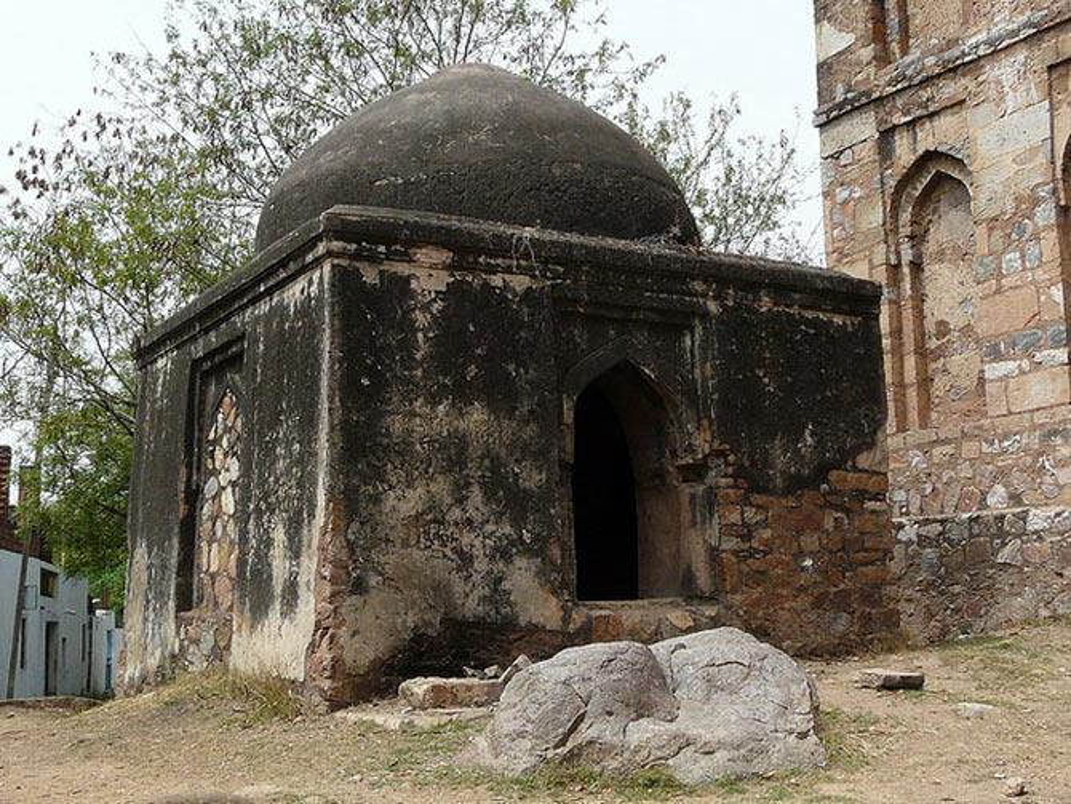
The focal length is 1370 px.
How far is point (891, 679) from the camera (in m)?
6.254
